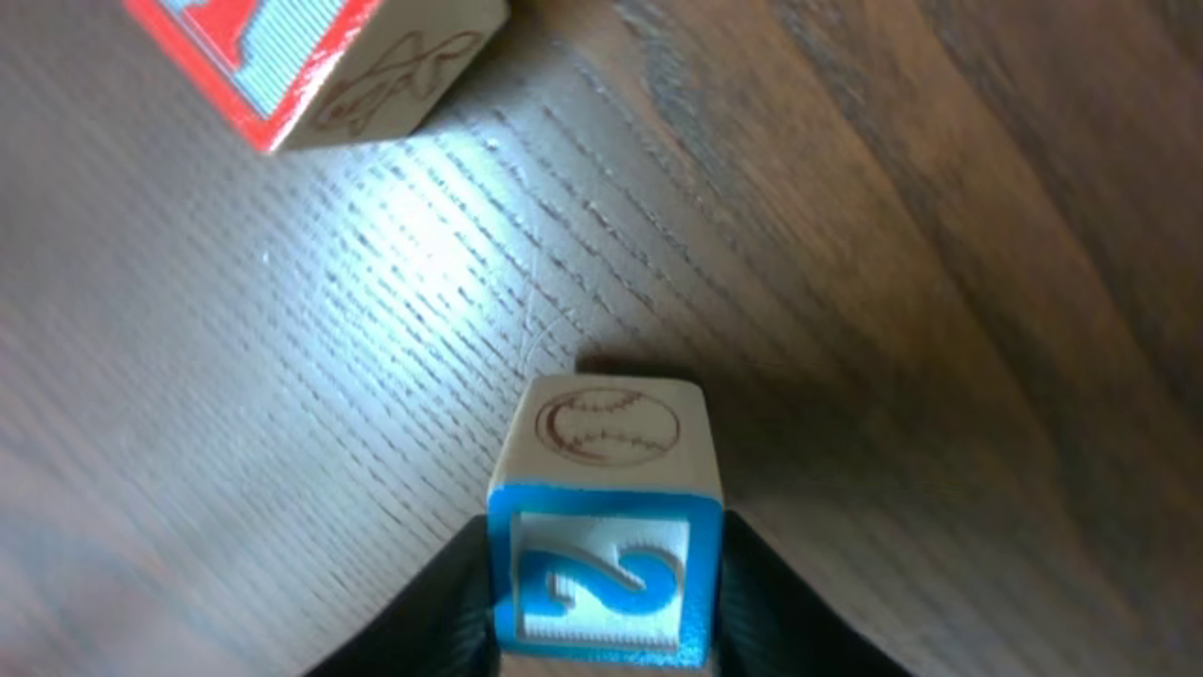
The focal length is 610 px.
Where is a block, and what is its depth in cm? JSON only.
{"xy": [604, 488], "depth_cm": 7.6}
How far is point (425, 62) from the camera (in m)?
0.09
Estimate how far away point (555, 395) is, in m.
0.10
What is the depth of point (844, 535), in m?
0.10
